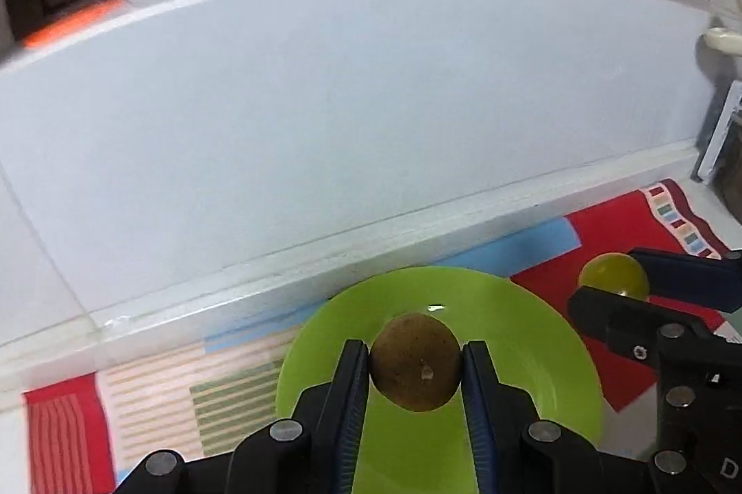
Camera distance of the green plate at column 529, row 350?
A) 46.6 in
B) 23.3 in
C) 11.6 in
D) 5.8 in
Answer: C) 11.6 in
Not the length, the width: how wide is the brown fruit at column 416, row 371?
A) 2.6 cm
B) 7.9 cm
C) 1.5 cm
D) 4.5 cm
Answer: A) 2.6 cm
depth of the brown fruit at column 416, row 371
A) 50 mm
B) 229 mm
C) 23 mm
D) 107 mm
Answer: D) 107 mm
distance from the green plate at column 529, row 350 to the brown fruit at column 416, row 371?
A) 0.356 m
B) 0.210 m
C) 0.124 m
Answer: B) 0.210 m
